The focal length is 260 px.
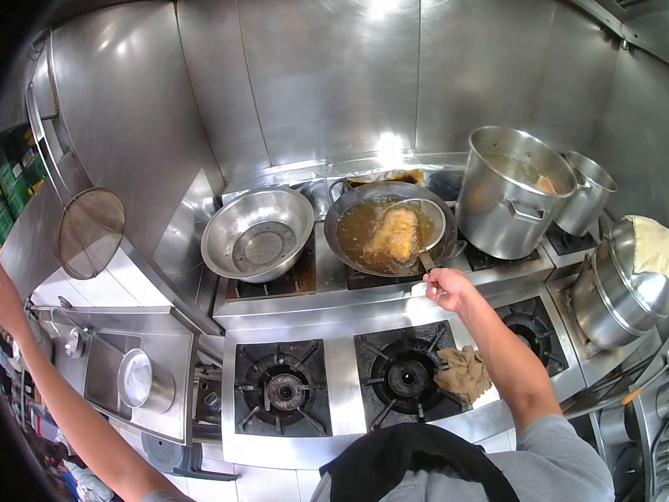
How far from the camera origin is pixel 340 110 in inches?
34.11

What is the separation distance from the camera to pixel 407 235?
75.6 centimetres

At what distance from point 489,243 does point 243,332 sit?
0.925 metres

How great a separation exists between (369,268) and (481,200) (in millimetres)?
393

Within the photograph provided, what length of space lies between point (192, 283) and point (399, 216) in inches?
27.23

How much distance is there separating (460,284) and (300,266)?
53.9 cm

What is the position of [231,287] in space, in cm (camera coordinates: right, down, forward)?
(-33.7, 11.7, 78.1)

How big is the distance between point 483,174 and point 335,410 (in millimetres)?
785

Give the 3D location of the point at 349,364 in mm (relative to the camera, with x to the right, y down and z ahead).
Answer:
(37, 335, 712)

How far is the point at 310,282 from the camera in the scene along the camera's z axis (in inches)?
30.61

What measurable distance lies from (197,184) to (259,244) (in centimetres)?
30.9

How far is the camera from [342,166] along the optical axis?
3.054 feet

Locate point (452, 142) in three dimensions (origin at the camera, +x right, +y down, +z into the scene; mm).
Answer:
(477, -456, 920)

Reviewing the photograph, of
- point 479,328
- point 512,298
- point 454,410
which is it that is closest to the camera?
point 479,328

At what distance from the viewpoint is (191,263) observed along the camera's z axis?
0.717 meters

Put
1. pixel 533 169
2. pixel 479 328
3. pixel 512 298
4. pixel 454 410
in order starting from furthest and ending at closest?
1. pixel 512 298
2. pixel 533 169
3. pixel 454 410
4. pixel 479 328

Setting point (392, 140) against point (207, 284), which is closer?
point (207, 284)

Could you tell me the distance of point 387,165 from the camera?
895 millimetres

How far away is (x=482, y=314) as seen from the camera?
39.8cm

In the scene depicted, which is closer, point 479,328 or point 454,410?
point 479,328

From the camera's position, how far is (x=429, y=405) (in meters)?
0.587

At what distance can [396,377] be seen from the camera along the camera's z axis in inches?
28.39

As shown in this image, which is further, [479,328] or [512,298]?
[512,298]
